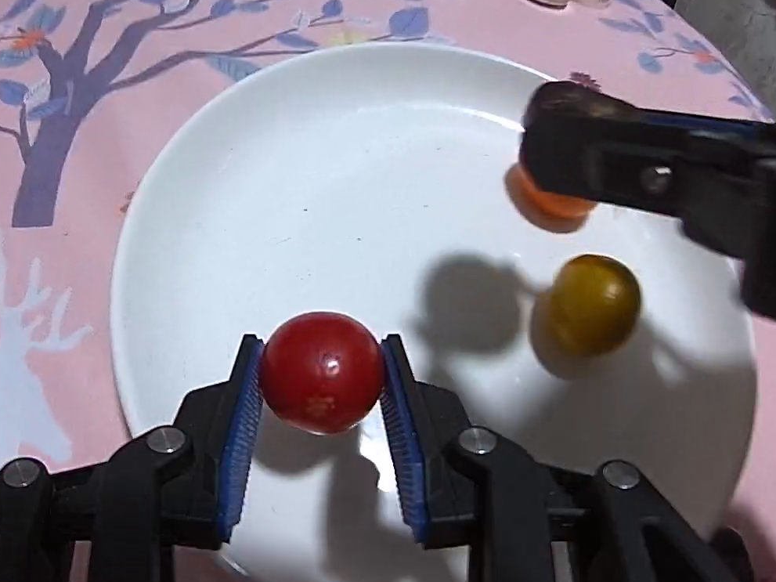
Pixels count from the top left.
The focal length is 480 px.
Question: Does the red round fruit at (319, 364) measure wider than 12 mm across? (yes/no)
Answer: yes

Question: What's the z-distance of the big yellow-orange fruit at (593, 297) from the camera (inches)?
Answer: 5.7 in from the camera.

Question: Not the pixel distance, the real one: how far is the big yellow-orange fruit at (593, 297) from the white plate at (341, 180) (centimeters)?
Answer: I'd say 11.5 cm.

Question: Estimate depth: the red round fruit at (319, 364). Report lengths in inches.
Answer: The camera is 4.0 in from the red round fruit at (319, 364).

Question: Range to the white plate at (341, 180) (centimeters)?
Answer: Looks like 20.8 cm.

